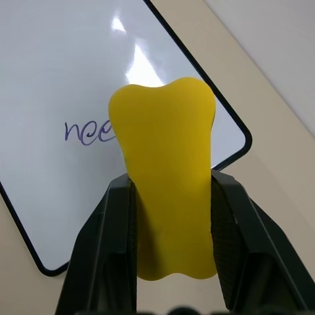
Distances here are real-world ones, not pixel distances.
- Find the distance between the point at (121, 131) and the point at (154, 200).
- 1 inch
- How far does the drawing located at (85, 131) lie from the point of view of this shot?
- 9 inches
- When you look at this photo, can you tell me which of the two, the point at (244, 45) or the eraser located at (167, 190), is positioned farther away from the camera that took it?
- the point at (244, 45)
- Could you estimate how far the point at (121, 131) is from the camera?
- 3 inches
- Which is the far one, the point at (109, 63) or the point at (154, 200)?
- the point at (109, 63)
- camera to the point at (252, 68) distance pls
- 10 inches
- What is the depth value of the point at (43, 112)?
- 9 inches
